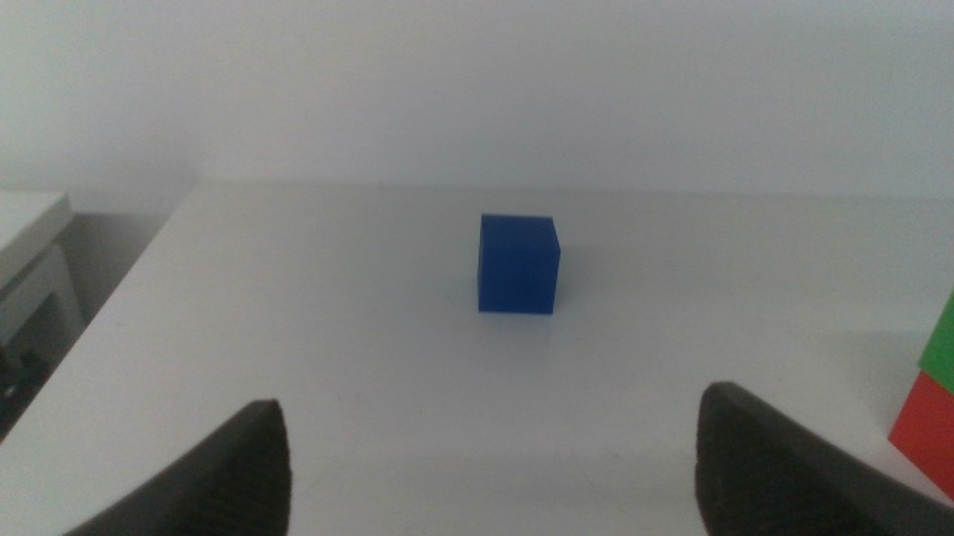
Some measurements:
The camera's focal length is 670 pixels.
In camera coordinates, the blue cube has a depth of 44.0 cm.
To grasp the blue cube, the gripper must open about 5.2 cm.
